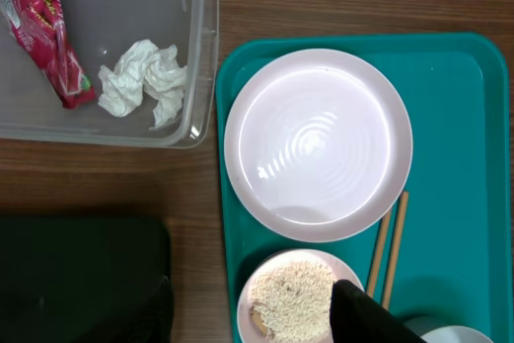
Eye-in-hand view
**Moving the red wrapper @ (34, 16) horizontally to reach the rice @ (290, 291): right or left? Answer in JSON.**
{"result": "right"}

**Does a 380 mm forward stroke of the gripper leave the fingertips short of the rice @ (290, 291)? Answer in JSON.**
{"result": false}

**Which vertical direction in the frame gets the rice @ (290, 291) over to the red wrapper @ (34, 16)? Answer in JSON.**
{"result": "up"}

